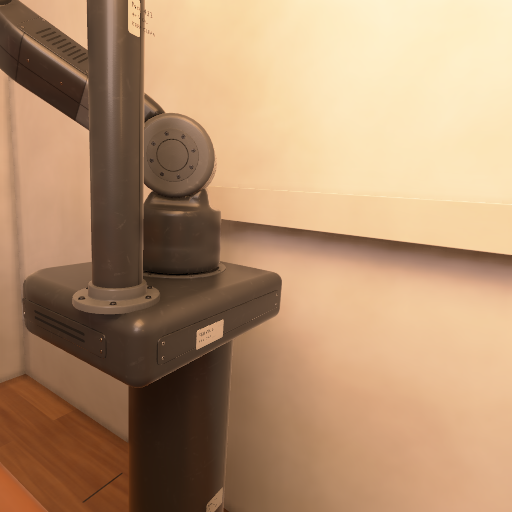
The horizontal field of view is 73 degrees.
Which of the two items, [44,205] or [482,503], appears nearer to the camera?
[482,503]

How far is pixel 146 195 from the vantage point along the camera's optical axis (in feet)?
3.59

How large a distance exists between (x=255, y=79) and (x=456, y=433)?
0.90 m

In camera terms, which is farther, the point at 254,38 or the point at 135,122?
the point at 254,38

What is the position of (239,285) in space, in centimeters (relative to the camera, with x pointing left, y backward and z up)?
(2.3, -47.8, -4.1)

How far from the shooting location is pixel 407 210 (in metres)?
0.62

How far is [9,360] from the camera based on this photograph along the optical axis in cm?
165.2

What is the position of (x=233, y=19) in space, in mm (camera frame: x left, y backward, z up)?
(56, -849, 586)

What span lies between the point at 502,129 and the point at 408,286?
0.32 meters

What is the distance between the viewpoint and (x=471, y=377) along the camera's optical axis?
0.66 meters

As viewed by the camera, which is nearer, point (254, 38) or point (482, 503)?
point (482, 503)

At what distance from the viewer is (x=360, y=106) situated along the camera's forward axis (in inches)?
28.01

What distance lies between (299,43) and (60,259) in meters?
1.22

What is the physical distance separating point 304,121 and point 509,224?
0.46m

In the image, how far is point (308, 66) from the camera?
76.1 centimetres

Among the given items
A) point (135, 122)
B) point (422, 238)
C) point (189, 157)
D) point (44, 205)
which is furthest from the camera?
point (44, 205)

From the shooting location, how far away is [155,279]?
47.3 centimetres

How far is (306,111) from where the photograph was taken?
77.5cm

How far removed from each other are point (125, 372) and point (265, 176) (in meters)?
0.62

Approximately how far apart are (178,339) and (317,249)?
0.50 metres

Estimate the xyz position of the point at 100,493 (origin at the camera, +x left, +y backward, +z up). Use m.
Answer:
(0.494, -1.089, -0.755)

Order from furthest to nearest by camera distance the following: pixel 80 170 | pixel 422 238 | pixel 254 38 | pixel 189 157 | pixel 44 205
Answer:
1. pixel 44 205
2. pixel 80 170
3. pixel 254 38
4. pixel 422 238
5. pixel 189 157

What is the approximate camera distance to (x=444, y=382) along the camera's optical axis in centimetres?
68.6
